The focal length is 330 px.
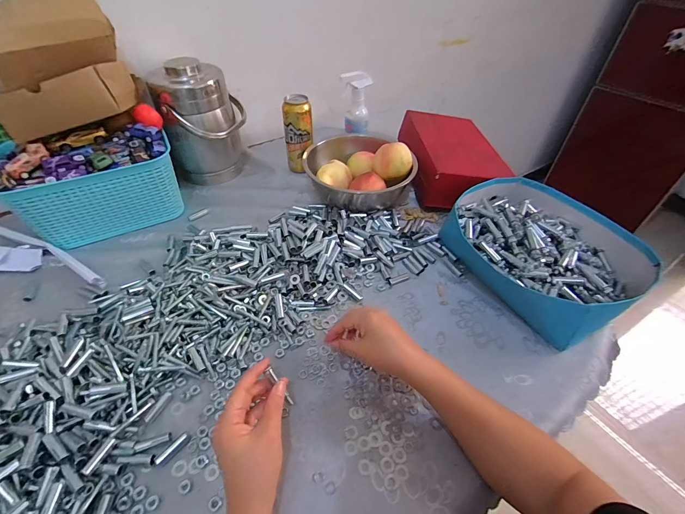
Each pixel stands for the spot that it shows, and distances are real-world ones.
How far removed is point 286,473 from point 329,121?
0.939m

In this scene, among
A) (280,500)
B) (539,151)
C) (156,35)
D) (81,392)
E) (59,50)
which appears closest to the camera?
(280,500)

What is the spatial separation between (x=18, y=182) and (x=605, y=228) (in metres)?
0.985

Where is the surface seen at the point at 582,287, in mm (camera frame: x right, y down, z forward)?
(357, 46, 487)

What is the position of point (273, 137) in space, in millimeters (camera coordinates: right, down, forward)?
(-207, -356, 973)

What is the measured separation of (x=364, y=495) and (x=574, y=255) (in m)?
0.460

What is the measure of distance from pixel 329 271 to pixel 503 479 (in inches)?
14.08

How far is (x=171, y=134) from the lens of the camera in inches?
27.33

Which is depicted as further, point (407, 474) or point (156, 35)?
point (156, 35)

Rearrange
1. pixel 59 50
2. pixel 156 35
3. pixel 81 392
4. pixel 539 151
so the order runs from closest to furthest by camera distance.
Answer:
pixel 81 392, pixel 59 50, pixel 156 35, pixel 539 151

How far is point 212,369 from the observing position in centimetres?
44.8

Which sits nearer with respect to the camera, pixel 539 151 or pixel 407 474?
pixel 407 474

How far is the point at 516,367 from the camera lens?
46.7cm

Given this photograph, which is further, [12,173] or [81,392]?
[12,173]

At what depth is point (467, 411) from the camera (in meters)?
0.360

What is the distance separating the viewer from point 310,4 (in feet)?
2.737

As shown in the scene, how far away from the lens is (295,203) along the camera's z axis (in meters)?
0.728

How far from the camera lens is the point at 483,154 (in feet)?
2.440

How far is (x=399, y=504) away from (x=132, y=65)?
0.889 meters

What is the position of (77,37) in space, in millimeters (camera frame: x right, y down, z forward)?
(-413, -342, 509)

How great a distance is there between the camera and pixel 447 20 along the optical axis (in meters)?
1.057

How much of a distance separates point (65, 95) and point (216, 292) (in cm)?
40.0

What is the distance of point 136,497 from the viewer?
0.352 meters
